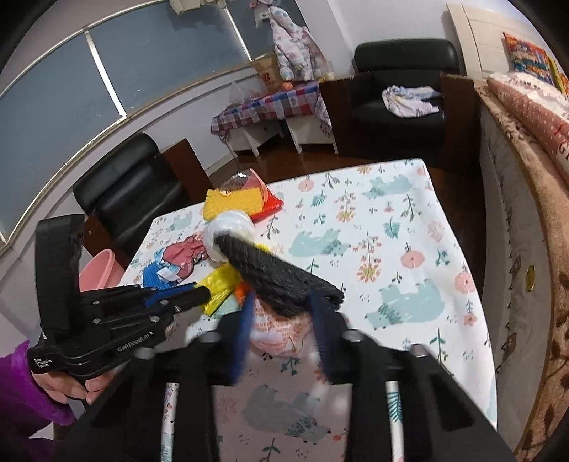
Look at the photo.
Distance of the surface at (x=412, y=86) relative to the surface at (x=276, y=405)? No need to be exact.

1648 millimetres

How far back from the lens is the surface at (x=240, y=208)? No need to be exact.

279 millimetres

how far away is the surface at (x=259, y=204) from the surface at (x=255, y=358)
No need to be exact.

191 millimetres

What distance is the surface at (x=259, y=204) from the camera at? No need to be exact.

286 millimetres

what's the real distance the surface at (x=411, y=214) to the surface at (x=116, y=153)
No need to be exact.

1939 millimetres

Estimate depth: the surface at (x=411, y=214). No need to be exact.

210 millimetres

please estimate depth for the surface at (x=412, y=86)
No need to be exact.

972 millimetres

